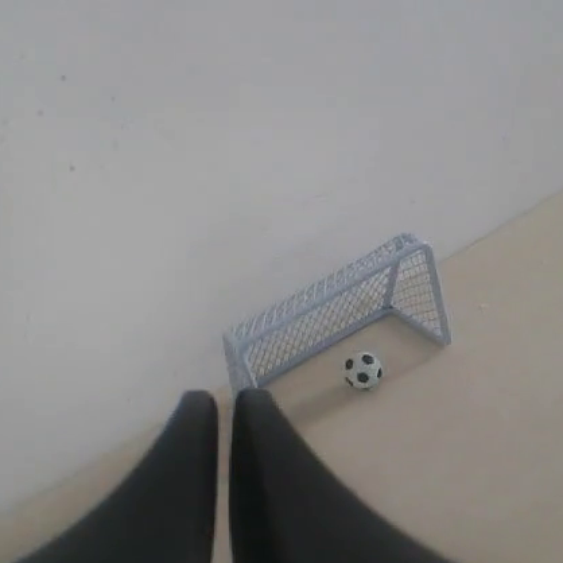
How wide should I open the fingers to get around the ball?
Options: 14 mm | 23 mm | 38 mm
38 mm
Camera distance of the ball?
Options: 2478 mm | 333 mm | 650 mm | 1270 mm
650 mm
